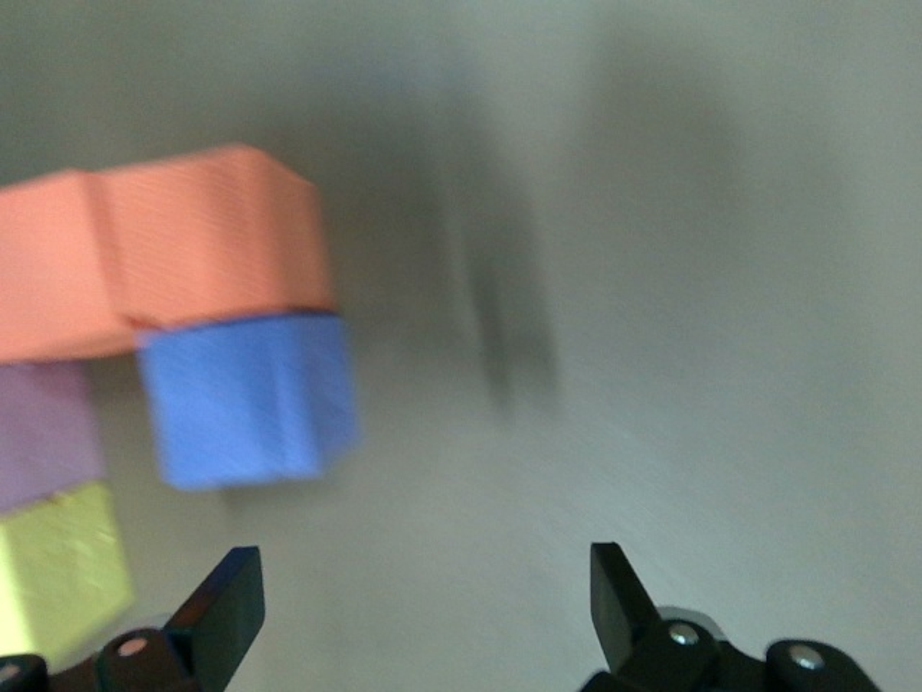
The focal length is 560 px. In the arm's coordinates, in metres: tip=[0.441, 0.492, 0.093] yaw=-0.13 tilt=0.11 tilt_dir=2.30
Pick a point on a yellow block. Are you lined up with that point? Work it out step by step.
Yellow block: at (65, 584)
Where the gripper would land: (456, 467)
Gap right in the picture ≈ -0.172 m
Gap up in the picture ≈ -0.046 m
Picture right, in the arm's axes = (cos(yaw), sin(yaw)) = (cos(-0.13), sin(-0.13)) = (0.992, -0.130)
Picture up, in the arm's axes = (-sin(yaw), cos(yaw)) = (0.130, 0.992)
Move = gap right × picture right + gap up × picture up = -0.172 × (0.992, -0.130) + (-0.046) × (0.130, 0.992) = (-0.177, -0.023) m
Target = tip + move = (0.441, 0.492) + (-0.177, -0.023) = (0.264, 0.469) m
Length of the move = √((-0.177)² + (-0.023)²) = 0.178 m
Lined up (within 0.02 m)? 0.178 ≥ 0.02, so no
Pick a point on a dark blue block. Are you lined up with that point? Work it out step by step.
Dark blue block: at (251, 395)
Where the gripper would land: (456, 467)
Gap right in the picture ≈ -0.069 m
Gap up in the picture ≈ 0.042 m
Picture right, in the arm's axes = (cos(yaw), sin(yaw)) = (cos(-0.13), sin(-0.13)) = (0.992, -0.130)
Picture up, in the arm's axes = (-sin(yaw), cos(yaw)) = (0.130, 0.992)
Move = gap right × picture right + gap up × picture up = -0.069 × (0.992, -0.130) + 0.042 × (0.130, 0.992) = (-0.063, 0.051) m
Target = tip + move = (0.441, 0.492) + (-0.063, 0.051) = (0.378, 0.543) m
Length of the move = √((-0.063)² + 0.051²) = 0.081 m
Lined up (within 0.02 m)? 0.081 ≥ 0.02, so no
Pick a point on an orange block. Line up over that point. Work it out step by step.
Orange block: at (209, 237)
Where the gripper would land: (456, 467)
Gap right in the picture ≈ -0.082 m
Gap up in the picture ≈ 0.099 m
Picture right, in the arm's axes = (cos(yaw), sin(yaw)) = (cos(-0.13), sin(-0.13)) = (0.992, -0.130)
Picture up, in the arm's axes = (-sin(yaw), cos(yaw)) = (0.130, 0.992)
Move = gap right × picture right + gap up × picture up = -0.082 × (0.992, -0.130) + 0.099 × (0.130, 0.992) = (-0.068, 0.109) m
Target = tip + move = (0.441, 0.492) + (-0.068, 0.109) = (0.373, 0.601) m
Length of the move = √((-0.068)² + 0.109²) = 0.128 m
Lined up to begin with (within 0.02 m)? 0.128 ≥ 0.02, so no
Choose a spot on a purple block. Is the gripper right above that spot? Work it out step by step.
Purple block: at (49, 436)
Where the gripper would land: (456, 467)
Gap right in the picture ≈ -0.183 m
Gap up in the picture ≈ 0.018 m
Picture right, in the arm's axes = (cos(yaw), sin(yaw)) = (cos(-0.13), sin(-0.13)) = (0.992, -0.130)
Picture up, in the arm's axes = (-sin(yaw), cos(yaw)) = (0.130, 0.992)
Move = gap right × picture right + gap up × picture up = -0.183 × (0.992, -0.130) + 0.018 × (0.130, 0.992) = (-0.179, 0.042) m
Target = tip + move = (0.441, 0.492) + (-0.179, 0.042) = (0.262, 0.534) m
Length of the move = √((-0.179)² + 0.042²) = 0.184 m
Lined up (within 0.02 m)? 0.184 ≥ 0.02, so no
